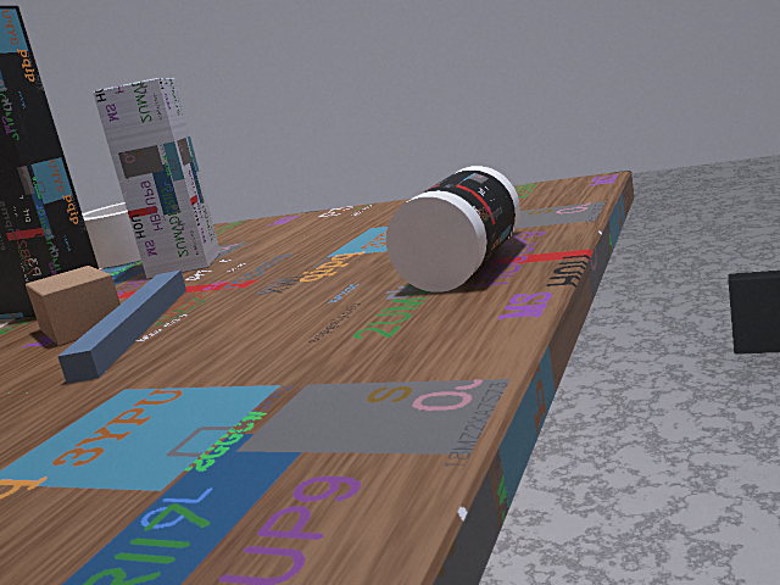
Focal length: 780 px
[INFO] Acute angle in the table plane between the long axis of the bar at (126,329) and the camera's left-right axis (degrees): 88
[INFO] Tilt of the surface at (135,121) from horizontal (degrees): 90
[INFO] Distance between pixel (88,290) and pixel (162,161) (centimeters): 16.3
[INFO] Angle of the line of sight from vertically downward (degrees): 74
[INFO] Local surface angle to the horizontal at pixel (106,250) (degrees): 90
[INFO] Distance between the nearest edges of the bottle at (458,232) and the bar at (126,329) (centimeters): 16.6
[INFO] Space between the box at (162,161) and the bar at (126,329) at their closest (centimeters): 6.9
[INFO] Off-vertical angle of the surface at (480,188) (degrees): 48
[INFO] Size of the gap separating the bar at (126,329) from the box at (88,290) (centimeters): 0.4
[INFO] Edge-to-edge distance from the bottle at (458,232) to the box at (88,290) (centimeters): 19.4
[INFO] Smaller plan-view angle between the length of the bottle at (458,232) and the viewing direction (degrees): 27
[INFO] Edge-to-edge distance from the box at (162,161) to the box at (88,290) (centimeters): 8.5
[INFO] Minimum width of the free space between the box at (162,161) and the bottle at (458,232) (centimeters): 22.5
